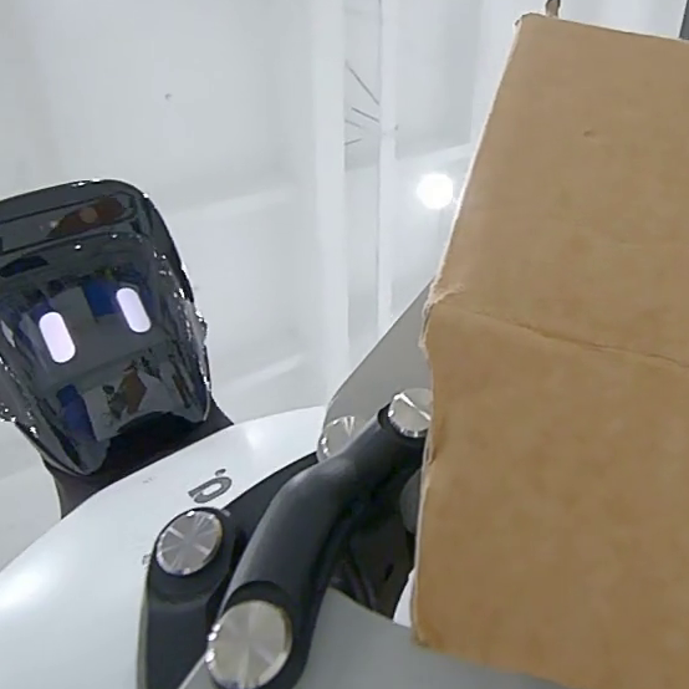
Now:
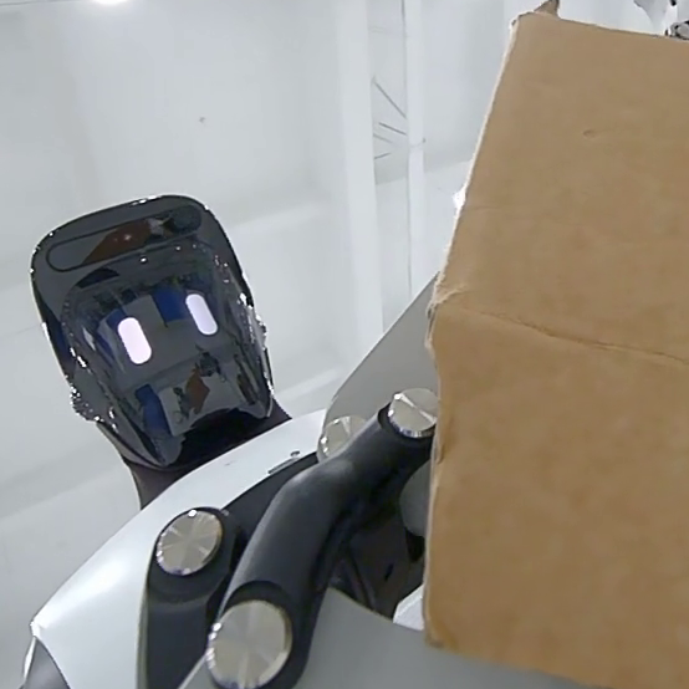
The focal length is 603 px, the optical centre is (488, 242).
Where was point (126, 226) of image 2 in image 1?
[53, 212]
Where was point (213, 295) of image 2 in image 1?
[148, 288]
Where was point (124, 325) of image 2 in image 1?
[47, 320]
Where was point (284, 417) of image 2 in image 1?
[225, 422]
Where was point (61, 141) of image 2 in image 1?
[17, 113]
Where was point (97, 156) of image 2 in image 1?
[55, 130]
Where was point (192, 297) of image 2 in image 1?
[124, 291]
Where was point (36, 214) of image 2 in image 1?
out of view
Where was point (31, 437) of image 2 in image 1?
out of view
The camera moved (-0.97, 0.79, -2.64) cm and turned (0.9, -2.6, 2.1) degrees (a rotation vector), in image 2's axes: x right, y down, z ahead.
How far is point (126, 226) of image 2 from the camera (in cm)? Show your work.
In image 1: (53, 212)
Lens distortion: small
With the camera's turn undone = (53, 212) rotated by (-0.9, 2.6, -2.1) degrees = (93, 237)
Parallax in x = 93 − 126 = -33 px
Pixels from centre = 93 − 488 = -395 px
Depth = (focal length × move right − pixels from centre × move ahead) / parallax = (603 × (-0.97) − (-395) × (-2.64)) / (-33) = (-584.91 − 1042.8) / (-33) = -1627.71 / (-33) = 49.3 cm
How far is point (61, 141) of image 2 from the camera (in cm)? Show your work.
In image 1: (17, 113)
Lens distortion: small
With the camera's turn undone = (17, 113) rotated by (-0.9, 2.6, -2.1) degrees = (57, 143)
Parallax in x = 57 − 61 = -4 px, too small to triangulate
Depth ≈ 325.6 cm
